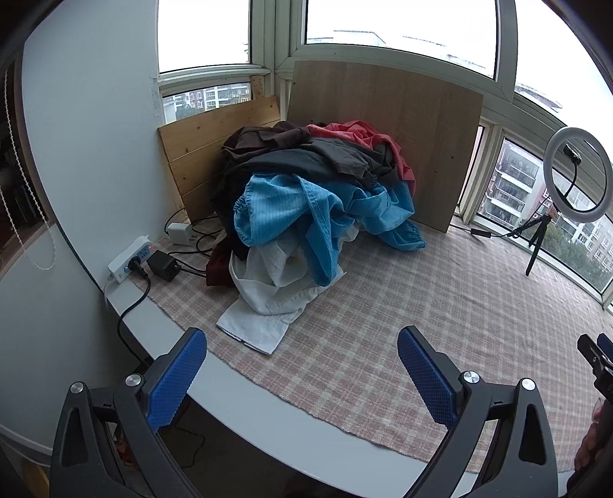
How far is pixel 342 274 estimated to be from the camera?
1.369ft

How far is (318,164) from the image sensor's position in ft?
1.220

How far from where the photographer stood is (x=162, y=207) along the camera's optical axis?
485 mm

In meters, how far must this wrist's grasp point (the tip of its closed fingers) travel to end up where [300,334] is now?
0.240

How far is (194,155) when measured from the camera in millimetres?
482

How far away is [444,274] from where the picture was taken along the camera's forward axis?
0.456 metres

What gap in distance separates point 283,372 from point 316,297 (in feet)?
0.472

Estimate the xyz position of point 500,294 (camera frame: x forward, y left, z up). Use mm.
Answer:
(413, -463, -81)

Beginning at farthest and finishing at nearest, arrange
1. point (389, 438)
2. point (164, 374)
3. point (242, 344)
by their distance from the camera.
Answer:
point (242, 344), point (389, 438), point (164, 374)

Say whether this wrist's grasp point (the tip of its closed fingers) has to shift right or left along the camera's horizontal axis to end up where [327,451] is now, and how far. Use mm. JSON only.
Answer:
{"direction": "right", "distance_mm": 30}

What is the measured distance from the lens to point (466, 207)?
23.43 inches

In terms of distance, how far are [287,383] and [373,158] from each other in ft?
1.541

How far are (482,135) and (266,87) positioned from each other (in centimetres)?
67.3

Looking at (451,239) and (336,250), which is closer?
(336,250)

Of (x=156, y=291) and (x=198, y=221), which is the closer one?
(x=156, y=291)

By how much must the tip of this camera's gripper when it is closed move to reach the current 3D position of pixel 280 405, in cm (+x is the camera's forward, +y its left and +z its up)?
(14.5, 3.1, -16.1)

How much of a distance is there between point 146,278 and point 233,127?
0.443 meters

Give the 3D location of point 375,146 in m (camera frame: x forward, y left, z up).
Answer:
(0.487, -0.165, 0.263)

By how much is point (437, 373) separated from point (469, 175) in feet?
2.359

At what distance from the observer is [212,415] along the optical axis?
0.256 m

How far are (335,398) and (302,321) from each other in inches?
5.35

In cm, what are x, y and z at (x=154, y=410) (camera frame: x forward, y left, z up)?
(5.8, 5.2, -5.2)

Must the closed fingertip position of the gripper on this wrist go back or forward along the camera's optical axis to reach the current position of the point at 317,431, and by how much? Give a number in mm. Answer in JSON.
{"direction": "forward", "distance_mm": 119}

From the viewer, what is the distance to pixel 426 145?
485 millimetres

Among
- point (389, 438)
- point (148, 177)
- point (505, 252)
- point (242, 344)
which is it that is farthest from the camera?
point (505, 252)

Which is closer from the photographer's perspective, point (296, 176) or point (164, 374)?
point (164, 374)

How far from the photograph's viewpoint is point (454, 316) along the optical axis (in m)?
0.378
